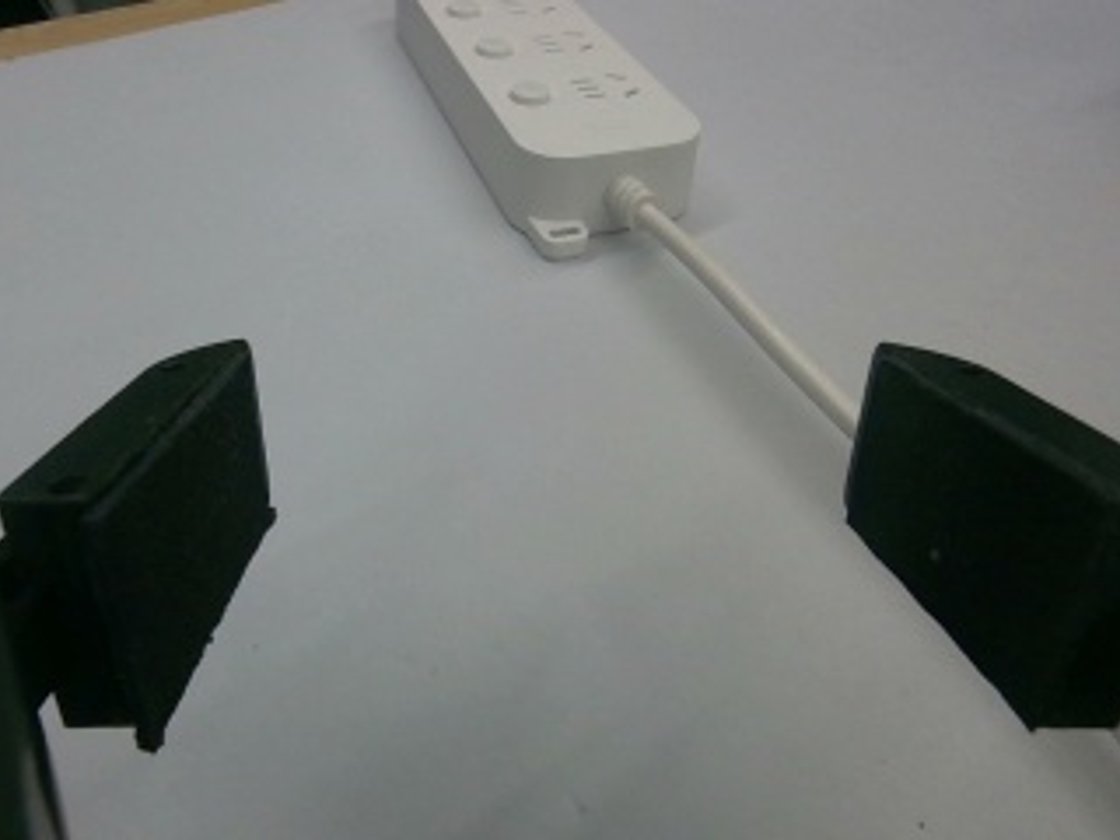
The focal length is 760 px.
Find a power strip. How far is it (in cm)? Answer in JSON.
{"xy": [558, 110], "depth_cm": 26.3}
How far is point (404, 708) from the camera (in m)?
0.152
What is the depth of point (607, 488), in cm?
19.2
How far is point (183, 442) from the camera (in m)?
0.082
